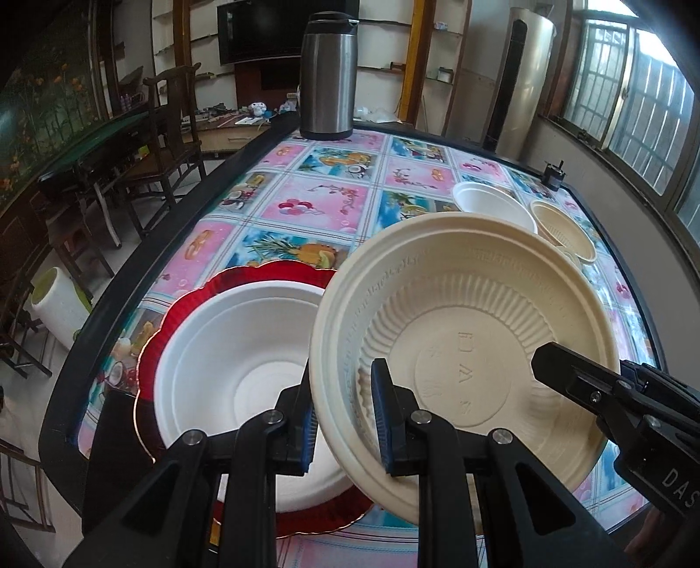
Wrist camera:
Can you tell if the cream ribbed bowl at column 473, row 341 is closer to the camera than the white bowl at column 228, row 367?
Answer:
Yes.
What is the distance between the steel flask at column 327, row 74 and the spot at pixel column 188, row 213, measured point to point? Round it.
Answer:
About 39 cm apart.
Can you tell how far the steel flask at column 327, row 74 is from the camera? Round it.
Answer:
Close to 41 cm.
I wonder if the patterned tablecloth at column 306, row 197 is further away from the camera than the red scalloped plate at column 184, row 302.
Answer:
Yes.
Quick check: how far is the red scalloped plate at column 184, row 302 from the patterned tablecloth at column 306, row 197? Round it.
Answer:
Somewhere around 24 cm.
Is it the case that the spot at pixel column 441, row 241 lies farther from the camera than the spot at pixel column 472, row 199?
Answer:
No.
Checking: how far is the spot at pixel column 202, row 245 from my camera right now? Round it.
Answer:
The depth is 28 cm.
